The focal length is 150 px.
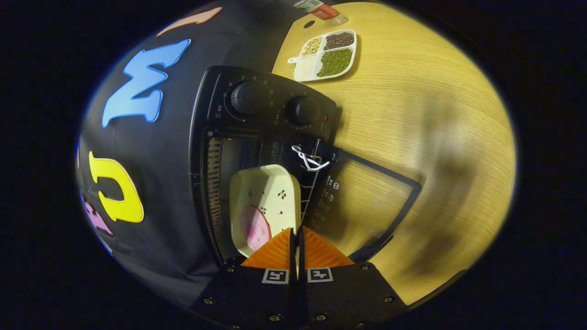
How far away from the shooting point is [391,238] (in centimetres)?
13.6

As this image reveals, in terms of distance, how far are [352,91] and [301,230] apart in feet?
0.712

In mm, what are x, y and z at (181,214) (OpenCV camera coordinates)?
(-474, 219, 447)

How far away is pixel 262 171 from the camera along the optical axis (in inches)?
6.66

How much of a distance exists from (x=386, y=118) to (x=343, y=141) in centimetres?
7.7

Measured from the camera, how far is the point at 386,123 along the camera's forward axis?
14.7 cm

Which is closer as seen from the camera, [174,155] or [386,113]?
[386,113]

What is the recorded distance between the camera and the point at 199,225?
0.149 meters

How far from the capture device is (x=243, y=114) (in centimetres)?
12.4

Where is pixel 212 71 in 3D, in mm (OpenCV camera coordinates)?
(-74, -98, 86)

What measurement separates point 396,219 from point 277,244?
13.4 cm

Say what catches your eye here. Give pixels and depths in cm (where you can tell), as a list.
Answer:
- cream dish (266, 197): 17.1 cm
- black electric oven (256, 110): 12.3 cm
- white wire clip (309, 160)
- bottle (321, 9)

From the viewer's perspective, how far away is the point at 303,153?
175 mm

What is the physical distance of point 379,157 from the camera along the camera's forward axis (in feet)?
0.527

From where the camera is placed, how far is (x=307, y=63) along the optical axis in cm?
22.5

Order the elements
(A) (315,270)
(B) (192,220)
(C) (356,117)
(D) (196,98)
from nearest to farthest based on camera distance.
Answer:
(A) (315,270) < (D) (196,98) < (C) (356,117) < (B) (192,220)

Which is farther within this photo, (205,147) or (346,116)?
(346,116)

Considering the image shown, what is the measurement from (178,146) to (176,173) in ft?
0.366
